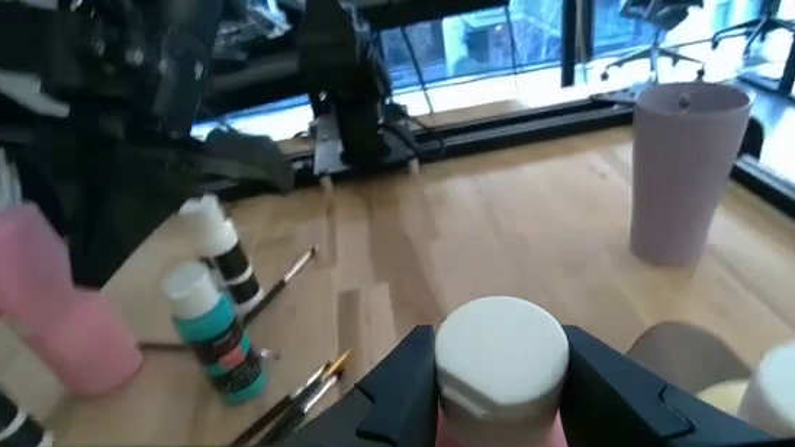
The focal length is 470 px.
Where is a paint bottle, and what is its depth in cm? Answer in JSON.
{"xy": [206, 321], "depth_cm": 28.1}
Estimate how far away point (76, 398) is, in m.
0.341
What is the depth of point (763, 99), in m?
2.949
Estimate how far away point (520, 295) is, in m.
0.380
